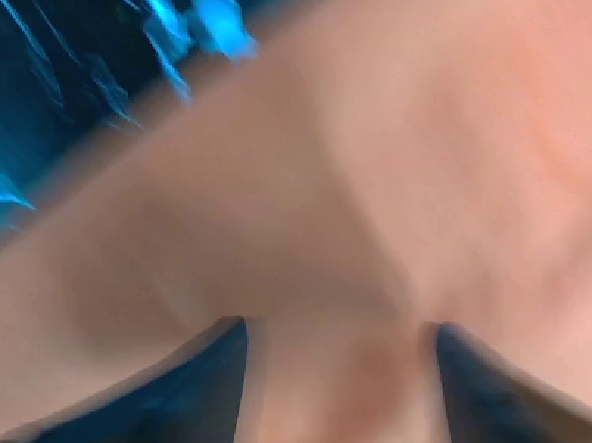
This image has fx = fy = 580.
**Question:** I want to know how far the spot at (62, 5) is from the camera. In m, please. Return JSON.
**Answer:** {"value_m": 0.121}

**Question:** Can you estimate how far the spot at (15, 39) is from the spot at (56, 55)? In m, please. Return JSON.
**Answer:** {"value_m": 0.008}

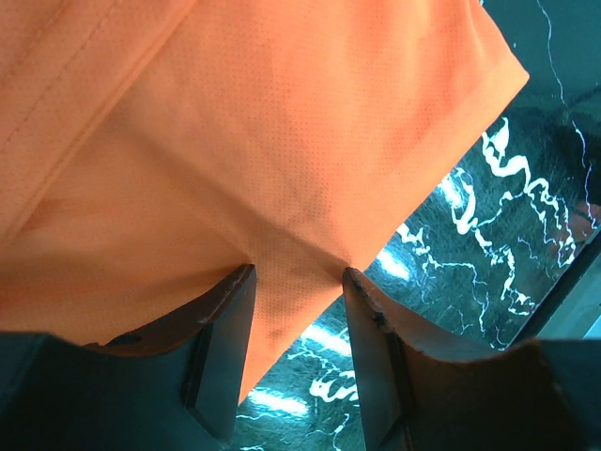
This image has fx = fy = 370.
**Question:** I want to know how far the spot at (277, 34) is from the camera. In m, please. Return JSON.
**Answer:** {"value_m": 0.105}

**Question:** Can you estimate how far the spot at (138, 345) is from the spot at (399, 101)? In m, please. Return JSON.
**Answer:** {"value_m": 0.115}

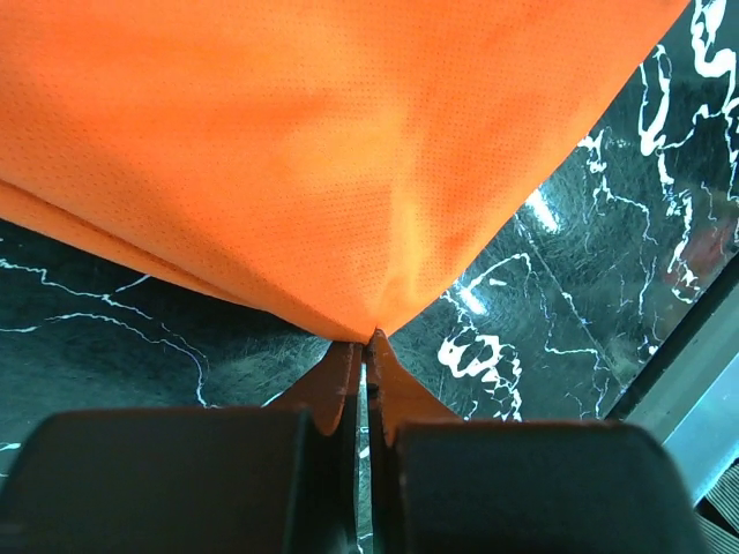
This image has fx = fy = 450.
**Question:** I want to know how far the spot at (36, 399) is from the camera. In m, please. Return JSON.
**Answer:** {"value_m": 0.111}

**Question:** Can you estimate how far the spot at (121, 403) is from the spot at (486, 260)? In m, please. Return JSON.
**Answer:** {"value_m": 0.133}

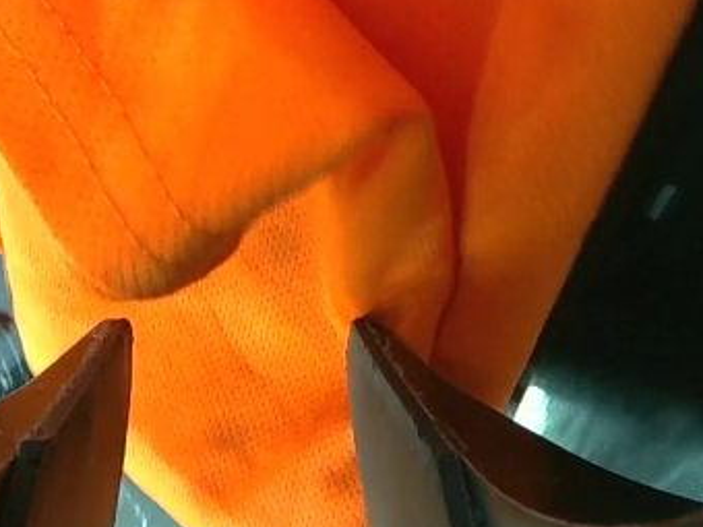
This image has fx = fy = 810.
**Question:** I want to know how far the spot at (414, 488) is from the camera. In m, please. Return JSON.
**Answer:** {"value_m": 0.098}

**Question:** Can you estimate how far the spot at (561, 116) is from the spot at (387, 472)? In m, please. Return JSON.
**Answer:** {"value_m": 0.053}

